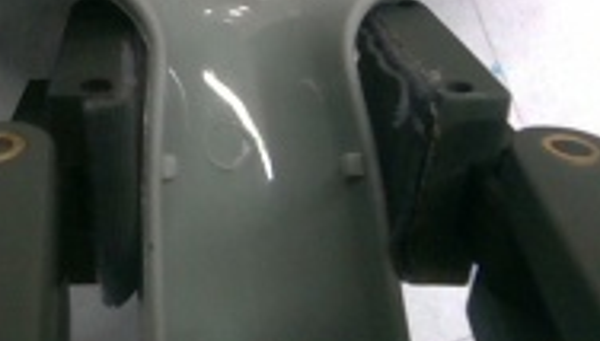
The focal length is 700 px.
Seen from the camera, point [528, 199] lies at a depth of 3 inches.
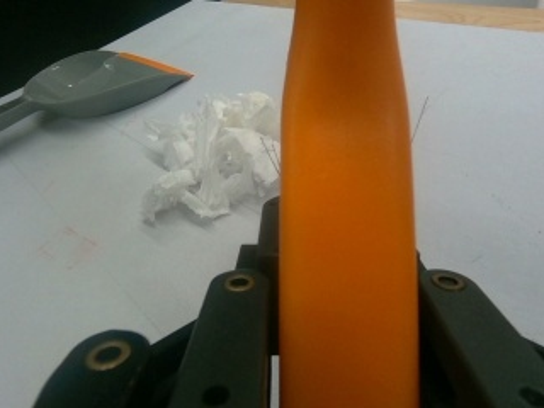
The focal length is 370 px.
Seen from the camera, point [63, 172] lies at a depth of 14 inches.
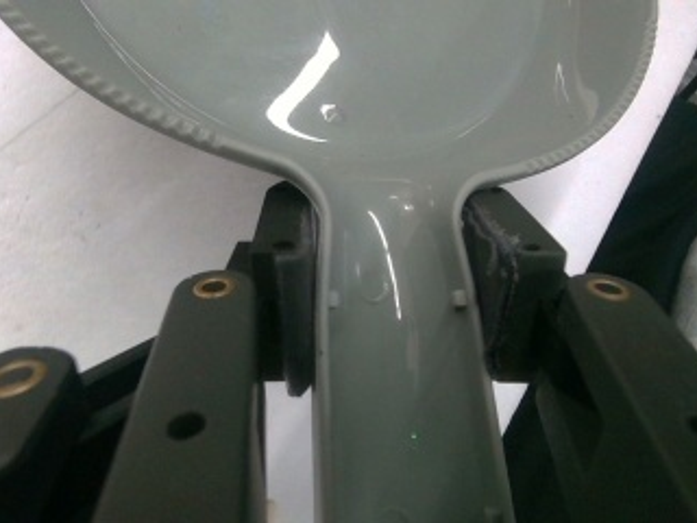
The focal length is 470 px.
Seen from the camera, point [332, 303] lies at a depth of 3 inches.
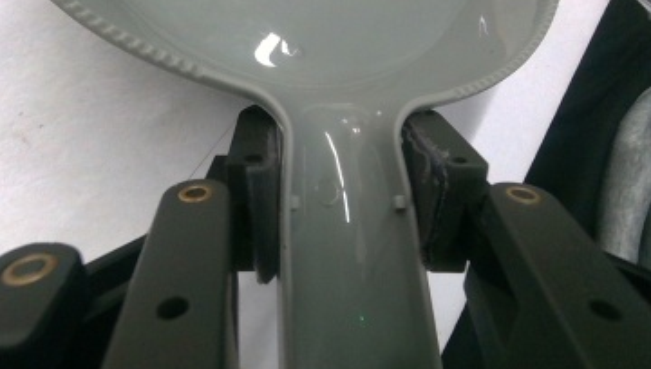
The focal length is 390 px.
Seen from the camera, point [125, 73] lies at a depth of 5 inches.
